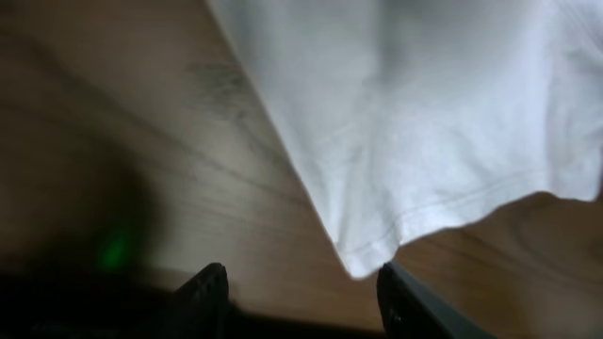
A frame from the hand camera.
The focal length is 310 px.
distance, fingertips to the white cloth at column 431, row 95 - 107 millimeters
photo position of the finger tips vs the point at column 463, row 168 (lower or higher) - lower
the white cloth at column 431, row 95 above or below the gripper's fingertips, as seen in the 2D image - above
